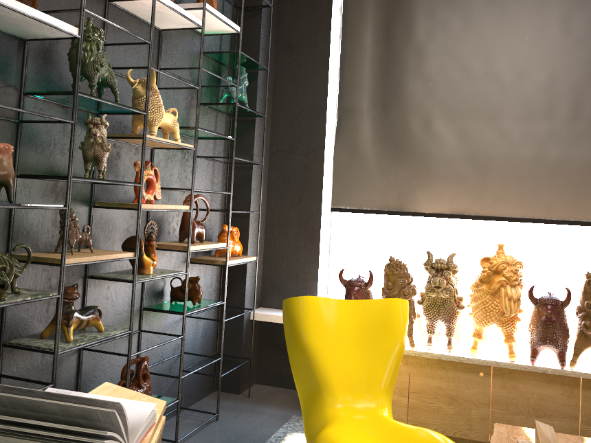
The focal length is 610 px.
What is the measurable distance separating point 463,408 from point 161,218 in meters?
2.03

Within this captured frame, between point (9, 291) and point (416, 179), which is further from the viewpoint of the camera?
point (416, 179)

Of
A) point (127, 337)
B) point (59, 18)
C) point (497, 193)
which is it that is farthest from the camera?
point (497, 193)

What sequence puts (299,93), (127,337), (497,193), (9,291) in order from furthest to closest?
(299,93)
(497,193)
(127,337)
(9,291)

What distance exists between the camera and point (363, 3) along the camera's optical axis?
4.33 metres

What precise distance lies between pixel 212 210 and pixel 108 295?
3.08 ft

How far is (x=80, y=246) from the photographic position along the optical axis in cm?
270

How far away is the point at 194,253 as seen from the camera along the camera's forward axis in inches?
155

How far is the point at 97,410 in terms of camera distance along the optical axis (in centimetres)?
174

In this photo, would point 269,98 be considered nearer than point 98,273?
No

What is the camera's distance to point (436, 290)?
11.6ft

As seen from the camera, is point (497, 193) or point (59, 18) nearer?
point (59, 18)

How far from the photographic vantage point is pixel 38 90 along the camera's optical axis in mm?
2522

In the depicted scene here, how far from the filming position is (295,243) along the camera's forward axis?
4.51m

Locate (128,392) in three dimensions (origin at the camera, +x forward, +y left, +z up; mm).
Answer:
(2319, 619, -632)

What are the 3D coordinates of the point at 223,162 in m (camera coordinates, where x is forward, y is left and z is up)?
(4.24, 0.50, 0.41)

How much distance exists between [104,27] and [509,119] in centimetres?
263

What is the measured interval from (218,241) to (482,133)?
1.91 metres

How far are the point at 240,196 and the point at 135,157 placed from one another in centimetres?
120

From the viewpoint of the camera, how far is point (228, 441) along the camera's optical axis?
138 inches

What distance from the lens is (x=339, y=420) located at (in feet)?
9.11

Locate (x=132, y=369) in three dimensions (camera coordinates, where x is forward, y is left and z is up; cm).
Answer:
(313, 82, -74)

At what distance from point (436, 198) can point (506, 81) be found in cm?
92
